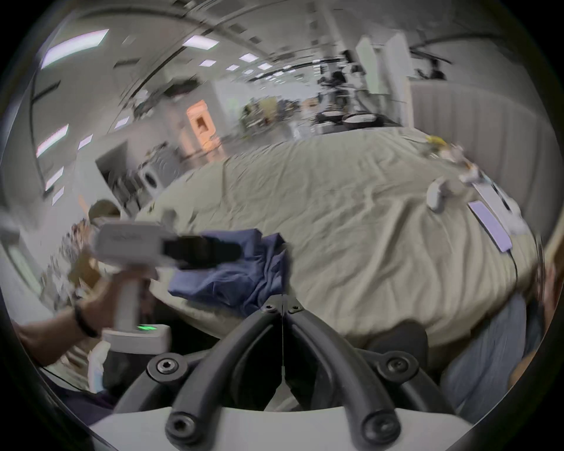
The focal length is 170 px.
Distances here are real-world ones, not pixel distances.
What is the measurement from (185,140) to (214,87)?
272.1 cm

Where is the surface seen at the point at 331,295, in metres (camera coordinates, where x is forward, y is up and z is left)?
(0.233, -0.107, -0.076)

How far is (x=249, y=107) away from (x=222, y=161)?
5958mm

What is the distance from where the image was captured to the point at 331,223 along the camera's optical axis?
13.83 inches

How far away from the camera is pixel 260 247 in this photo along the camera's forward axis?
11.73 inches

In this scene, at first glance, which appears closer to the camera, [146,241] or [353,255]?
[146,241]

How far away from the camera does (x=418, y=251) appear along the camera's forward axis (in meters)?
0.234

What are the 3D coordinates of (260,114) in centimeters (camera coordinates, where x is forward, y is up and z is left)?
(550.0, 432.8, 85.8)

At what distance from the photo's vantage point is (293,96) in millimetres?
5326

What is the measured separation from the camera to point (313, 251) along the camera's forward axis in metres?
0.309

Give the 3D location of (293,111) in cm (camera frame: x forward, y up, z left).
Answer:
(561.6, 452.2, -43.8)

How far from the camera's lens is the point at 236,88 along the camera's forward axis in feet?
17.105

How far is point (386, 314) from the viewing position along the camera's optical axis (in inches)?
7.23

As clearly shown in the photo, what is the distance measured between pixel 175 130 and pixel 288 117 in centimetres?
503.0

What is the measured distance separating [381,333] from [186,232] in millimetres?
564

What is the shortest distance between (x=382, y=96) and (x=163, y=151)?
4.639m

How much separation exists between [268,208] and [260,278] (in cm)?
24.0

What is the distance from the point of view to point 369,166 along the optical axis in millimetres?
498

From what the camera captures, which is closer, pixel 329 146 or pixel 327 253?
pixel 327 253

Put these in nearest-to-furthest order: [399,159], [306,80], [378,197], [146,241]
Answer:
1. [146,241]
2. [378,197]
3. [399,159]
4. [306,80]

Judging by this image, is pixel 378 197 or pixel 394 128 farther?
pixel 394 128

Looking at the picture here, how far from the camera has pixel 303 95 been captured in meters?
5.227

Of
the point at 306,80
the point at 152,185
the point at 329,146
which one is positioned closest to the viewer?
the point at 329,146
